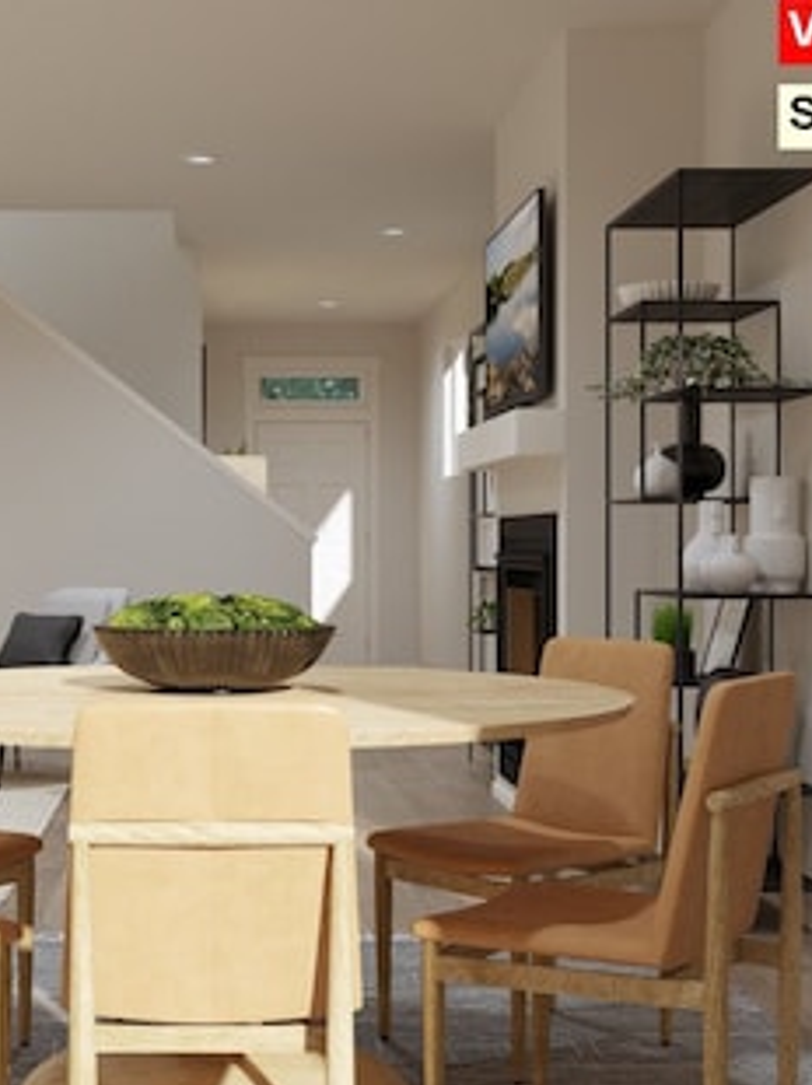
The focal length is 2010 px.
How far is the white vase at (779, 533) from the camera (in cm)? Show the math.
Endpoints: (775, 474), (775, 591)
Actual size ≈ 30.1 cm
Apparent size = 591 - 474 = 117 px
Distance from the camera = focal length * actual size / apparent size = 2010 * 30.1 / 117 = 517.1 cm
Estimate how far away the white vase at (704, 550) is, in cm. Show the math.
Endpoints: (716, 499), (691, 590)
Actual size ≈ 24.9 cm
Apparent size = sqrt((716 - 691)^2 + (590 - 499)^2) = 94 px
Distance from the camera = focal length * actual size / apparent size = 2010 * 24.9 / 94 = 532.4 cm
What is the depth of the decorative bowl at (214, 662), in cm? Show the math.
Endpoints: (97, 641), (334, 637)
Actual size ≈ 39.1 cm
Apparent size = sqrt((334 - 97)^2 + (641 - 637)^2) = 237 px
Distance from the camera = focal length * actual size / apparent size = 2010 * 39.1 / 237 = 331.6 cm
